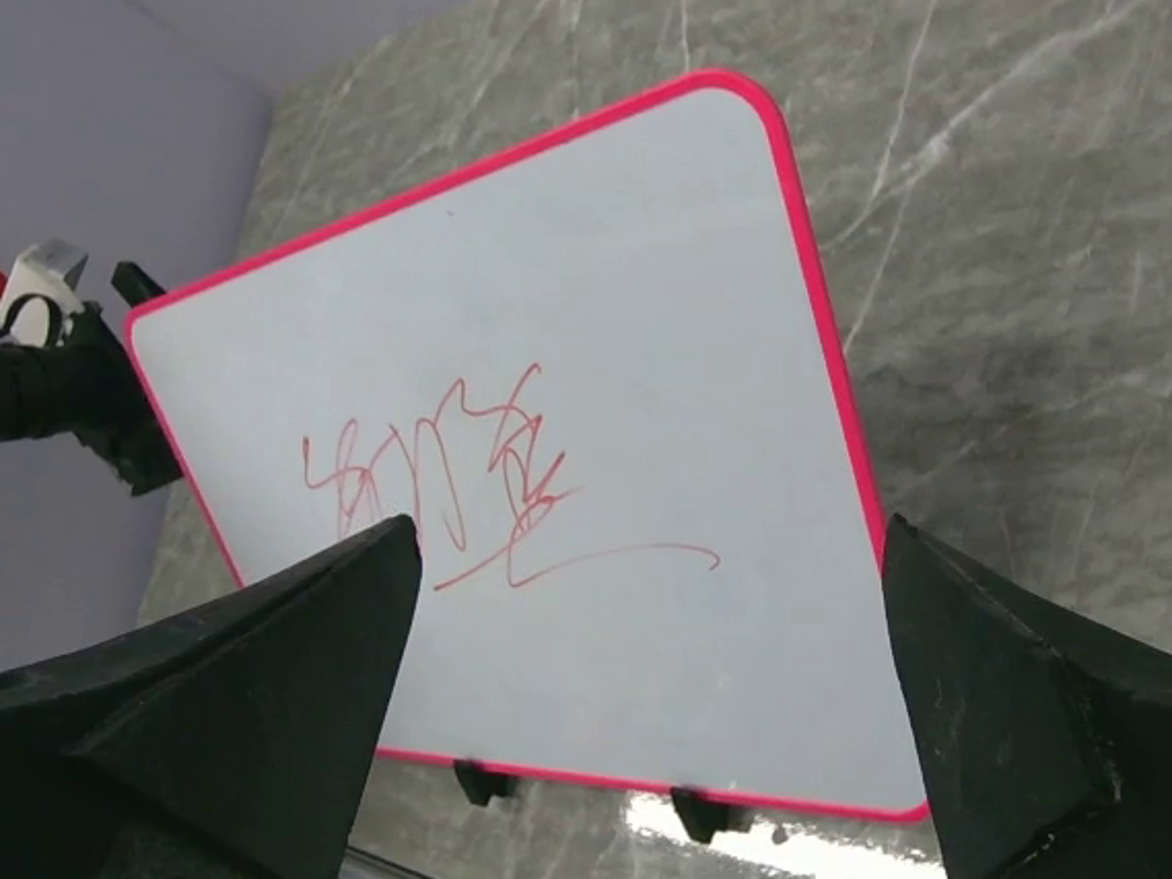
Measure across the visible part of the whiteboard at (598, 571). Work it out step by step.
True size ≈ 28.9 cm
Endpoints: (434, 184), (689, 785)
Size in pixels = sqrt((689 - 434)^2 + (785 - 184)^2) = 653 px
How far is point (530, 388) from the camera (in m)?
0.338
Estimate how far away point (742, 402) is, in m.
0.290
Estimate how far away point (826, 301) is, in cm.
26.2
